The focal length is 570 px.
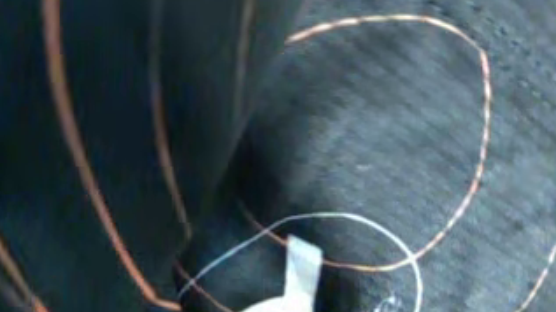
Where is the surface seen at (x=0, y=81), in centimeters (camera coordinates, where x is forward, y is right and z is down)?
(7.1, -3.5, -0.9)

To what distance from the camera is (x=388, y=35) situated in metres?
0.08

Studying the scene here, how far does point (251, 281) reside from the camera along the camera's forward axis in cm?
9.1

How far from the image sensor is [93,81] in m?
0.07

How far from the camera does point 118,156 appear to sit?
0.08 metres

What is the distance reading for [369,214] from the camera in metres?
0.09

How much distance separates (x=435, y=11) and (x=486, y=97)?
0.63 inches

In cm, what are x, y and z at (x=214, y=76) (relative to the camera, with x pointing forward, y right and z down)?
(7.7, -0.9, -1.1)

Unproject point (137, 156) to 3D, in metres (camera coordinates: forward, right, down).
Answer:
(0.080, -0.020, 0.000)

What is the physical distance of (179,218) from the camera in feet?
0.28

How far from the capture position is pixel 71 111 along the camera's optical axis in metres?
0.07

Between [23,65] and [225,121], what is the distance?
0.03 meters

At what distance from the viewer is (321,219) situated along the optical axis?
0.290 ft

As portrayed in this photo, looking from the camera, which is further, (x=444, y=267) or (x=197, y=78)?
(x=444, y=267)

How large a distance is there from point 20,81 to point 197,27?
0.02 m

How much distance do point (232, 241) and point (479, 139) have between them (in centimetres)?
4.1

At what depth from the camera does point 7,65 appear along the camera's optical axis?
0.230 feet

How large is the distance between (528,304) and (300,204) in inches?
2.04

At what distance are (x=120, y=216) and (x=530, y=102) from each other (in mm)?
64
